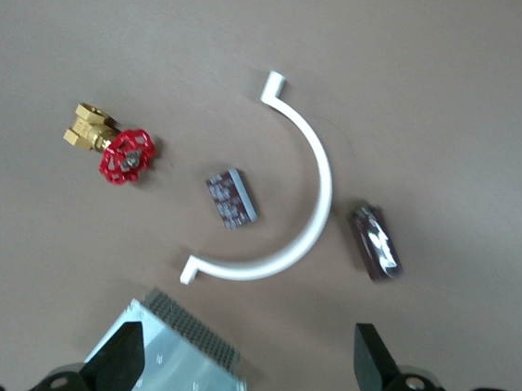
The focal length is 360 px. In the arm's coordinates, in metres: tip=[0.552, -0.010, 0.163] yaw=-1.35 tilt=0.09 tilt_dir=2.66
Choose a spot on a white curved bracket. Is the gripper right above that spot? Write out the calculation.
White curved bracket: at (265, 267)
Going straight down, the gripper lands at: (271, 245)
Gap right in the image ≈ -0.004 m
Gap up in the image ≈ -0.015 m
Image right, in the arm's axes = (cos(yaw), sin(yaw)) = (cos(-1.35), sin(-1.35)) = (0.219, -0.976)
Image up, in the arm's axes = (-sin(yaw), cos(yaw)) = (0.976, 0.219)
Move = gap right × image right + gap up × image up = -0.004 × (0.219, -0.976) + (-0.015) × (0.976, 0.219) = (-0.016, 0.001) m
Target = tip + move = (0.552, -0.010) + (-0.016, 0.001) = (0.536, -0.009) m
Length of the move = √((-0.016)² + 0.001²) = 0.016 m
Lined up (within 0.02 m)? 0.016 < 0.02, so yes
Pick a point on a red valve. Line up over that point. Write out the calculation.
Red valve: at (130, 152)
Going straight down, the gripper lands at: (271, 245)
Gap right in the image ≈ -0.113 m
Gap up in the image ≈ 0.087 m
Image right, in the arm's axes = (cos(yaw), sin(yaw)) = (cos(-1.35), sin(-1.35)) = (0.219, -0.976)
Image up, in the arm's axes = (-sin(yaw), cos(yaw)) = (0.976, 0.219)
Move = gap right × image right + gap up × image up = -0.113 × (0.219, -0.976) + 0.087 × (0.976, 0.219) = (0.060, 0.129) m
Target = tip + move = (0.552, -0.010) + (0.060, 0.129) = (0.612, 0.119) m
Length of the move = √(0.060² + 0.129²) = 0.142 m
Lined up before the move (within 0.02 m)? 0.142 ≥ 0.02, so no
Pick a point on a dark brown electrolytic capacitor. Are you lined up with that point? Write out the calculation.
Dark brown electrolytic capacitor: at (367, 224)
Going straight down, the gripper lands at: (271, 245)
Gap right in the image ≈ 0.082 m
Gap up in the image ≈ 0.025 m
Image right, in the arm's axes = (cos(yaw), sin(yaw)) = (cos(-1.35), sin(-1.35)) = (0.219, -0.976)
Image up, in the arm's axes = (-sin(yaw), cos(yaw)) = (0.976, 0.219)
Move = gap right × image right + gap up × image up = 0.082 × (0.219, -0.976) + 0.025 × (0.976, 0.219) = (0.042, -0.075) m
Target = tip + move = (0.552, -0.010) + (0.042, -0.075) = (0.594, -0.085) m
Length of the move = √(0.042² + (-0.075)²) = 0.086 m
Lined up (within 0.02 m)? 0.086 ≥ 0.02, so no
